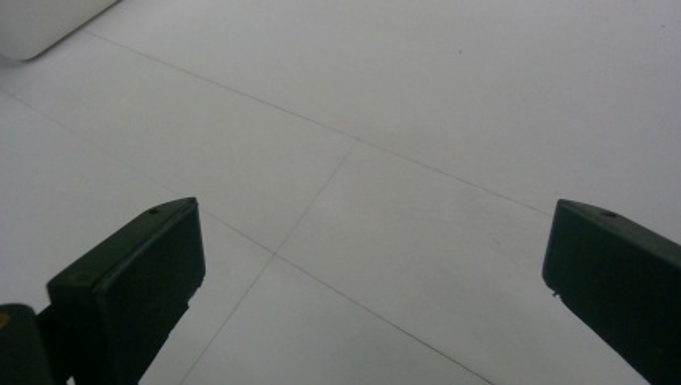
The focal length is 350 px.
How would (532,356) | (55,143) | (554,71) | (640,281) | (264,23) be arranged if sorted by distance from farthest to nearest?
(264,23), (55,143), (554,71), (532,356), (640,281)

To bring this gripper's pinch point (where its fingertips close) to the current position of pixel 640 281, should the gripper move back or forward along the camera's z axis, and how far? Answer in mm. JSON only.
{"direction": "back", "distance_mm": 46}

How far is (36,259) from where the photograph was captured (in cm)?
21.9

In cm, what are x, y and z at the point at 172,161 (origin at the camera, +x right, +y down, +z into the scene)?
(-11.8, -2.2, 24.7)

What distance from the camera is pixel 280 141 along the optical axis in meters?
0.242

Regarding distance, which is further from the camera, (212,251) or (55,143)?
(55,143)

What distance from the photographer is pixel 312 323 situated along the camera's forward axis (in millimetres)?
178

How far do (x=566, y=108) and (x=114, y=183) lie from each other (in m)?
0.308

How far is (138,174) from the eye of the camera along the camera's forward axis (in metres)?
0.244

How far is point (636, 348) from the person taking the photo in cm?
6.8

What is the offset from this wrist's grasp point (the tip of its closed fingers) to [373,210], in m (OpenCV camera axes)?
(0.011, 0.005, 0.093)

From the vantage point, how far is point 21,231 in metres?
0.232

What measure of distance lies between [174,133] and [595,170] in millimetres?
279

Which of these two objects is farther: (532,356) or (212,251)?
(212,251)

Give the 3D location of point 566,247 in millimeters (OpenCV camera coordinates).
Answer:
(55, 14, 84)

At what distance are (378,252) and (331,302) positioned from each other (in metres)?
0.037

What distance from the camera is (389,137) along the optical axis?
232 millimetres

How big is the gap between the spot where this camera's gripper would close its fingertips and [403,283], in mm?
85

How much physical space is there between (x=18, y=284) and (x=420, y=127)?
26.9cm

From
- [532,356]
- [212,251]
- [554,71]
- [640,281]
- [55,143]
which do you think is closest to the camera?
[640,281]

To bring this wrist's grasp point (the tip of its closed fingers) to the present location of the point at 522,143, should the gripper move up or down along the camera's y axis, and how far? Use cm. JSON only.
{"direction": "up", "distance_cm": 3.7}

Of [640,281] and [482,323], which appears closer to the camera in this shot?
[640,281]

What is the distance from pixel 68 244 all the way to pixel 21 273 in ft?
0.097

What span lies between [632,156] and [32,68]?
48.6cm

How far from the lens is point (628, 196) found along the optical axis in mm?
189

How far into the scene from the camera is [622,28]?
254mm

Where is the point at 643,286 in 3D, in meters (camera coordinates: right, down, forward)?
(0.057, 0.018, 0.065)
